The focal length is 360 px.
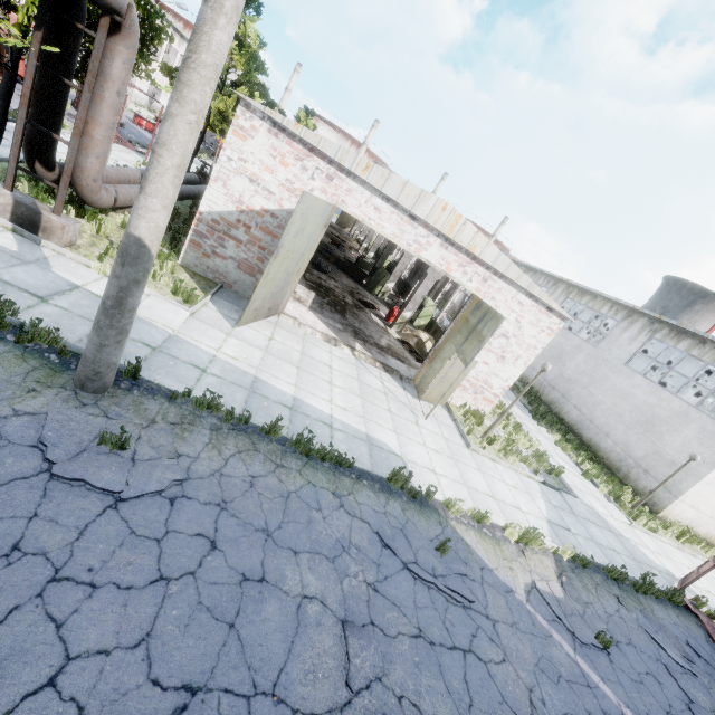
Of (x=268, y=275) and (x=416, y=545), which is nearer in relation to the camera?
(x=416, y=545)

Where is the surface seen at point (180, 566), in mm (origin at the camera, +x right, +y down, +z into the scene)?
(-2041, 2415, 4121)

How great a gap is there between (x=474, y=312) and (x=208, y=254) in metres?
8.71

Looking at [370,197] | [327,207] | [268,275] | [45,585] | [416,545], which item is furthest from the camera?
[370,197]

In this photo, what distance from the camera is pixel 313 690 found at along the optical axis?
3.82 metres

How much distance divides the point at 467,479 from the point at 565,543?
10.4ft

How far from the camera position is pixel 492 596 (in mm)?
6477

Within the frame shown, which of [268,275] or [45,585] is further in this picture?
[268,275]

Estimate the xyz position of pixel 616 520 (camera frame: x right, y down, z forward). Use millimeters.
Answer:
(9653, 6067, 13344)

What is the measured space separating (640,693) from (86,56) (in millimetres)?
17639

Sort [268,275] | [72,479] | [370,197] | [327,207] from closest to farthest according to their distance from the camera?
[72,479], [268,275], [327,207], [370,197]

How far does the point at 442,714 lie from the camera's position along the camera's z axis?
433cm

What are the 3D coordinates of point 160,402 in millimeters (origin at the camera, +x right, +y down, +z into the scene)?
(-3324, 763, 6027)

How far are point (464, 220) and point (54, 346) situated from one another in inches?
415

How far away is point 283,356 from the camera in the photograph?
9797 millimetres

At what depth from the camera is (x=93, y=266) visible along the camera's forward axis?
8.16 meters

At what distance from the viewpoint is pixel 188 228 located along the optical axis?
13.6 m

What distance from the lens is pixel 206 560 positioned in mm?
4336

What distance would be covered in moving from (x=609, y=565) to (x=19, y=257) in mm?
16133

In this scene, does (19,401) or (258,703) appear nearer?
(258,703)

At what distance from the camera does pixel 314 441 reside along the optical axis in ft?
24.3

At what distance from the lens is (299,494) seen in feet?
19.7

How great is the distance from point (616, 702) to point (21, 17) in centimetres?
1610
